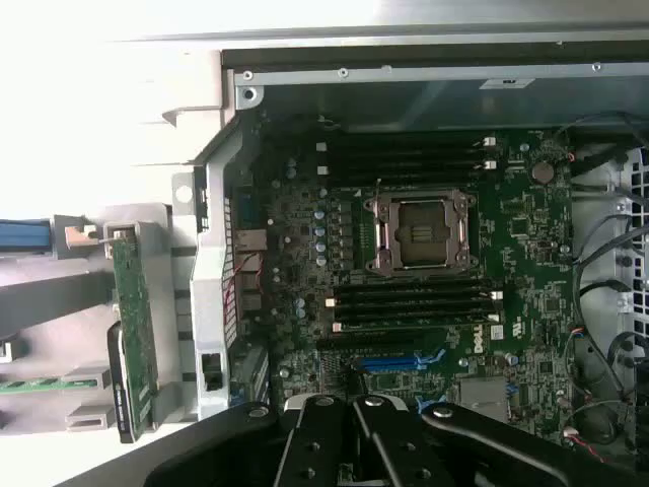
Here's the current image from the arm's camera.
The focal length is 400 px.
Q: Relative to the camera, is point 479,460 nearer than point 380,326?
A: Yes
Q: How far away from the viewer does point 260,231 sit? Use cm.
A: 33
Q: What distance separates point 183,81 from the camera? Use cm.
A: 20
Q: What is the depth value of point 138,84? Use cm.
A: 37
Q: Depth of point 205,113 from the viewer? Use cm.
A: 21
